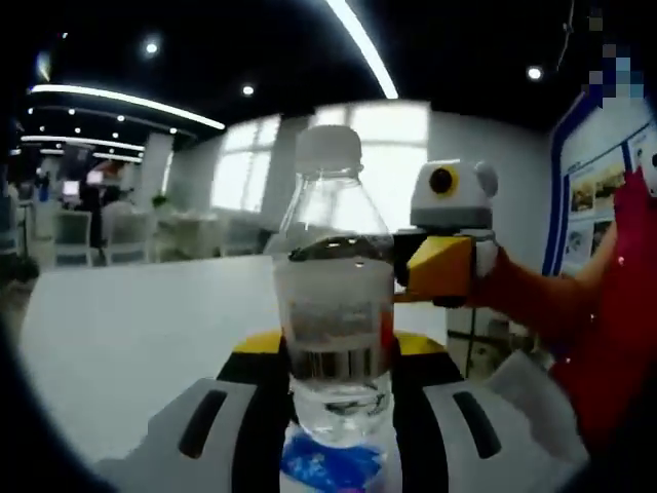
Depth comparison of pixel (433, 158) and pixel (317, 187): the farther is pixel (433, 158).
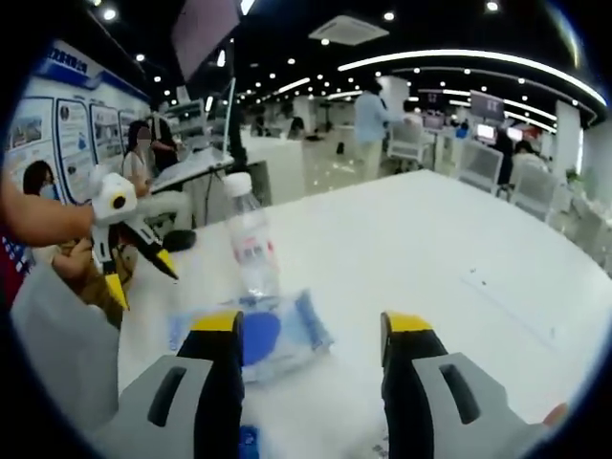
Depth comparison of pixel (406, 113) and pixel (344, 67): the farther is pixel (344, 67).
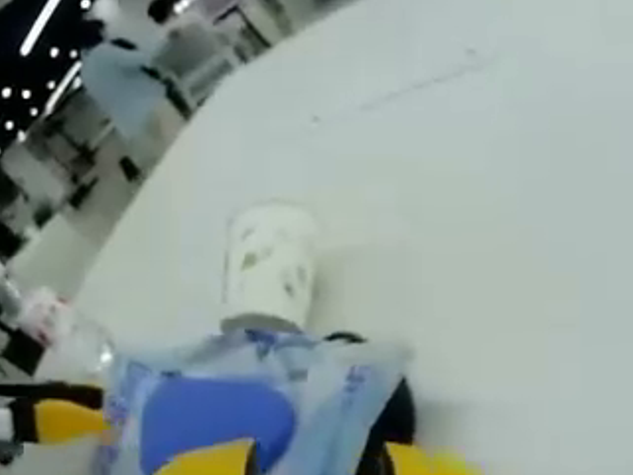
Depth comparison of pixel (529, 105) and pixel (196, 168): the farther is pixel (196, 168).
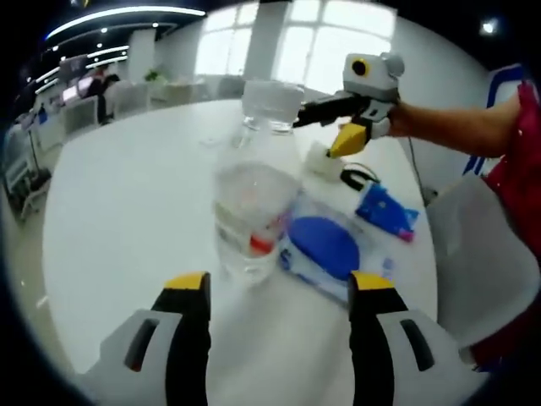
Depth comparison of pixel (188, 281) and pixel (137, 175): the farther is pixel (137, 175).
